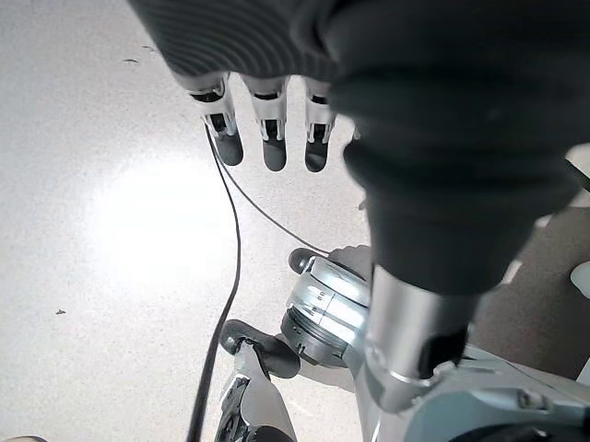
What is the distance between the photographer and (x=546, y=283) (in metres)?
0.707

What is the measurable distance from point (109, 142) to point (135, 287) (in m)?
0.300

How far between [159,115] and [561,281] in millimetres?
1018

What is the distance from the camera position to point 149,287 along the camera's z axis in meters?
0.587

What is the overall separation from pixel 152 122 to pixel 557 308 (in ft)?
3.430

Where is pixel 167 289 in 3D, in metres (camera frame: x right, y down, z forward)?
(-0.254, 0.099, 0.591)

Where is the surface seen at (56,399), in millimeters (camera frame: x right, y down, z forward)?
(-476, 324, 582)

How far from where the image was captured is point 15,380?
0.577m

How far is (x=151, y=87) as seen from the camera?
1.899 feet

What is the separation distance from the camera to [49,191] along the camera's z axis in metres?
0.573

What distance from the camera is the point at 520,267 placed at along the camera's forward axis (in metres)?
0.710

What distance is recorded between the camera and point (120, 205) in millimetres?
580

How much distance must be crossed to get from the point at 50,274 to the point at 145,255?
18.9cm

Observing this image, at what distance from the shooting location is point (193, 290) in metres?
0.595

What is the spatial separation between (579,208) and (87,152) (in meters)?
1.147

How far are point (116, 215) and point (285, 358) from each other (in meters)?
0.463

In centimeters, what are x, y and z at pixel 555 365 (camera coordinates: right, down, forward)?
(67.3, 31.1, 70.7)

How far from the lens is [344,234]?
2.021 ft
